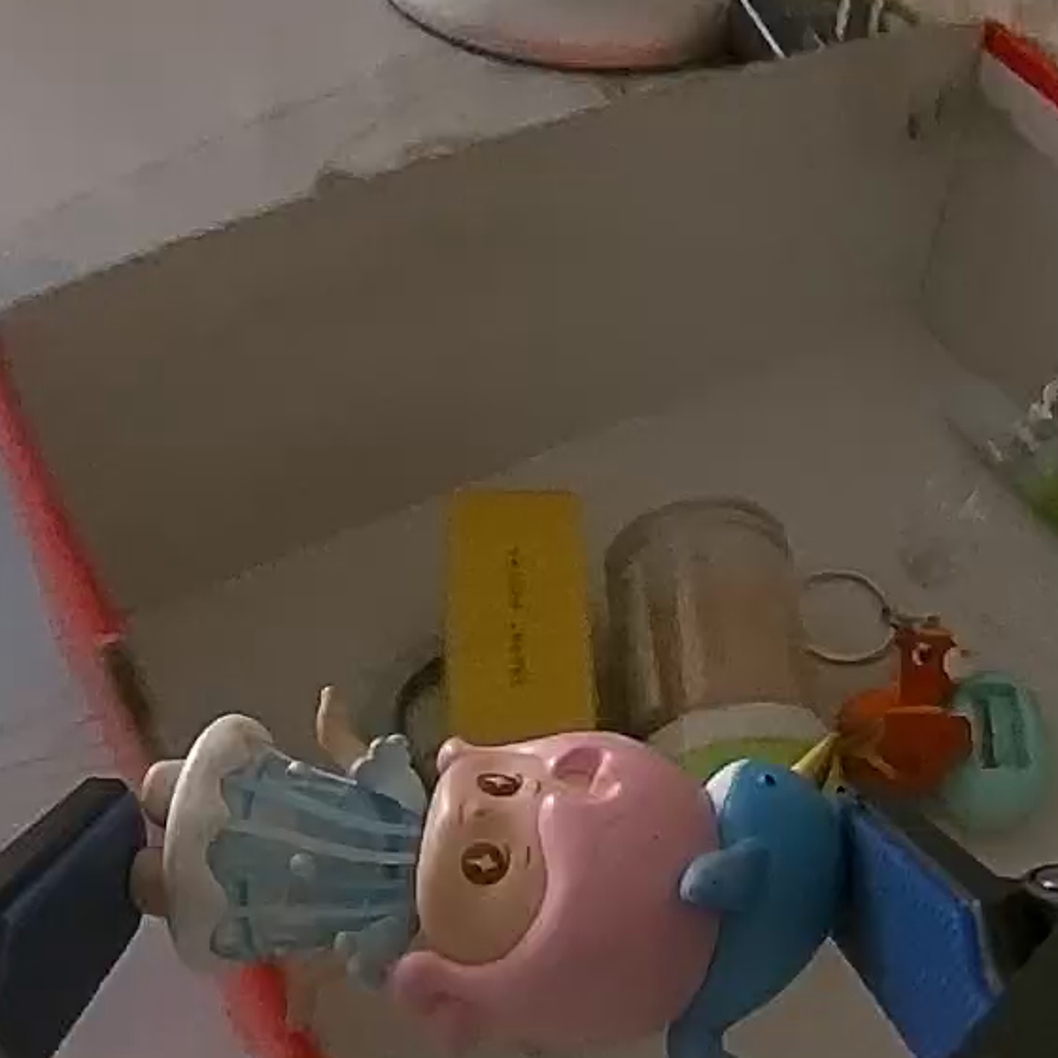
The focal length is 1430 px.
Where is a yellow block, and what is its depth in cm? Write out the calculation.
Pixel: (522, 597)
Opposite edges: (442, 617), (593, 611)
Size in pixels = √((593 - 442)² + (617 - 611)²) = 151 px
Actual size ≈ 3.0 cm
Depth = focal length · actual size / size in pixels = 1430 · 3.0 / 151 = 28.4 cm
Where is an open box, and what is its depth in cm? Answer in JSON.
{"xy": [953, 191], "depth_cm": 38.0}
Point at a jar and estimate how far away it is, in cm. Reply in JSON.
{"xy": [701, 597], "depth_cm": 29.9}
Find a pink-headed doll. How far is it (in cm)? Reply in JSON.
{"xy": [480, 881], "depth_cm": 12.6}
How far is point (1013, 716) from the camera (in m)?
0.302
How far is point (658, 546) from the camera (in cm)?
31.0
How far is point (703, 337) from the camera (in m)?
0.376
